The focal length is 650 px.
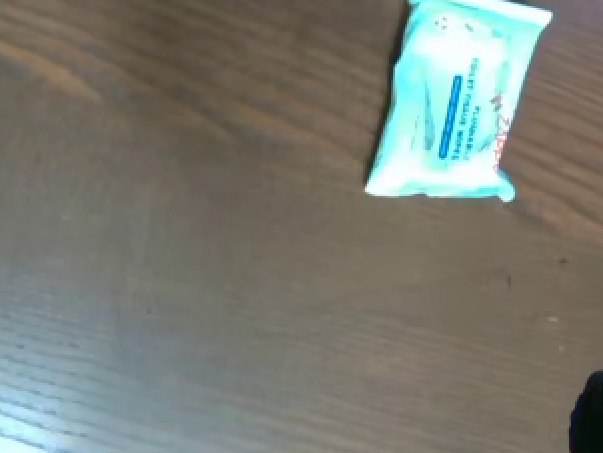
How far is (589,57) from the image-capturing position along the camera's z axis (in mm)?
428

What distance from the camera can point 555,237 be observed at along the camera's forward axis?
1.375 ft

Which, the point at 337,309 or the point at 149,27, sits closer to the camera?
the point at 149,27

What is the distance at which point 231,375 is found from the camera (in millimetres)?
360

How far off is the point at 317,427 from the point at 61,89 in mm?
233

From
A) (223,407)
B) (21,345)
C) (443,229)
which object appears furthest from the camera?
(443,229)

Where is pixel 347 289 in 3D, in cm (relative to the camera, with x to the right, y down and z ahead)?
(2.5, 3.6, 38.0)

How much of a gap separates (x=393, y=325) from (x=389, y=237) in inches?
2.01

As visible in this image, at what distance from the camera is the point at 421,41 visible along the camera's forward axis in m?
0.364

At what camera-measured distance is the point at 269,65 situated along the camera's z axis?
36.6 centimetres

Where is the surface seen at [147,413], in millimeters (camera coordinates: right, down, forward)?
(-82, 99, 347)

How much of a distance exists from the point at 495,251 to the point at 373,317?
0.088 meters

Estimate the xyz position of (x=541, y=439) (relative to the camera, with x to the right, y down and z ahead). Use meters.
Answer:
(0.145, 0.129, 0.414)

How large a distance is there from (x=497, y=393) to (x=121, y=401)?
0.221m

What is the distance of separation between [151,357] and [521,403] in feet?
0.738

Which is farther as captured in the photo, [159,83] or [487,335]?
[487,335]

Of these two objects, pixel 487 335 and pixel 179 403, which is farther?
pixel 487 335

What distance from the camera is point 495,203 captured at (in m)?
0.407

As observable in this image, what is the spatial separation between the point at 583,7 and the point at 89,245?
0.346m

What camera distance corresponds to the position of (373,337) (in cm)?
38.4

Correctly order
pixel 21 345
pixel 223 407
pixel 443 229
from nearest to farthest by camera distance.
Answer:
pixel 21 345, pixel 223 407, pixel 443 229

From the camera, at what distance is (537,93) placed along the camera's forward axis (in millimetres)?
416

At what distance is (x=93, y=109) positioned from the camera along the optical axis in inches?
13.31
